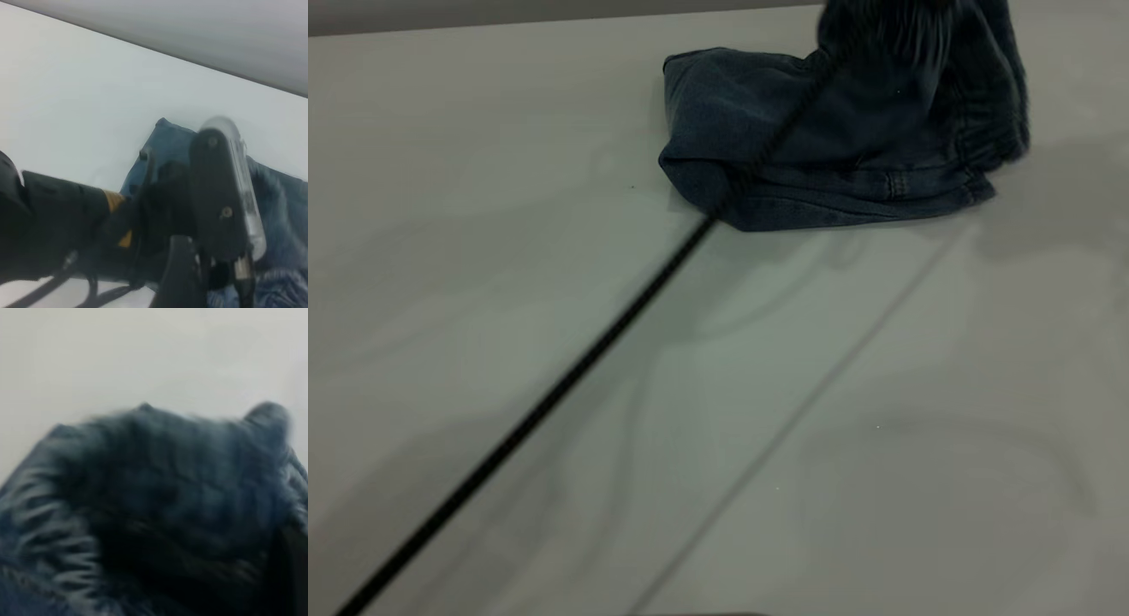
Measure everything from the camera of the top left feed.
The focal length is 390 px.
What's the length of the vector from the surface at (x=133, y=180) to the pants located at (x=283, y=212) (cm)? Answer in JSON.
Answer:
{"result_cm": 19.3}
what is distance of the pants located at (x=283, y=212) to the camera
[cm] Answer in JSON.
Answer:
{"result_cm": 47.0}
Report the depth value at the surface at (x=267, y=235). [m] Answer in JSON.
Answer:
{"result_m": 0.465}
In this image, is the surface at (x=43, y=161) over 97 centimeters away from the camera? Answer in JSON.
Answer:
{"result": false}
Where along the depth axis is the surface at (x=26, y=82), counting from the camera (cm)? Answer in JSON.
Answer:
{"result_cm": 65.0}
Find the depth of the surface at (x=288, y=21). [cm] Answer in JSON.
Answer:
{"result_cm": 51.8}
